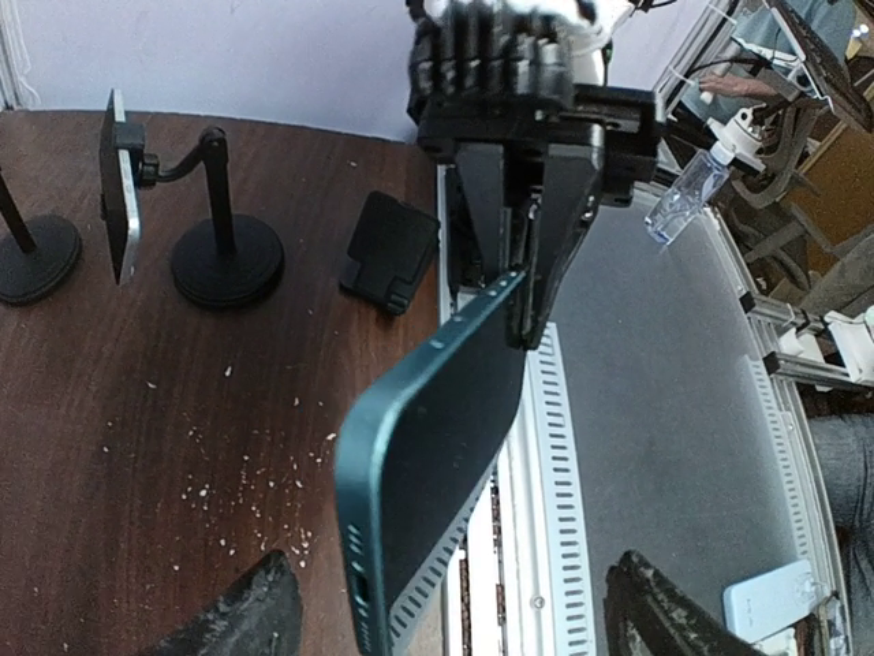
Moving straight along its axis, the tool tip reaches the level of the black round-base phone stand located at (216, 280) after 30.1 centimeters.
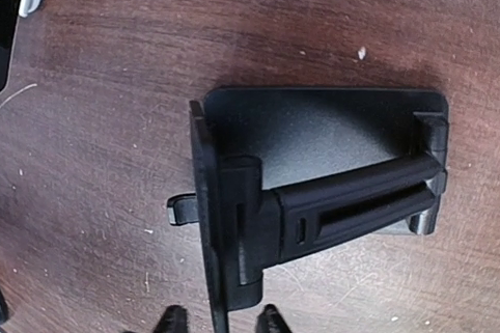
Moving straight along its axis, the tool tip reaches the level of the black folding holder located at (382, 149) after 6.6 centimeters.
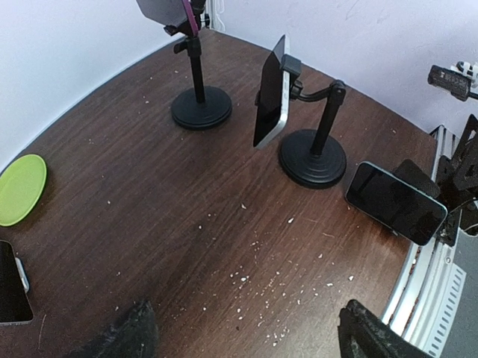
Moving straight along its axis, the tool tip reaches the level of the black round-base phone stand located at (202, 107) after 38.4 centimeters.
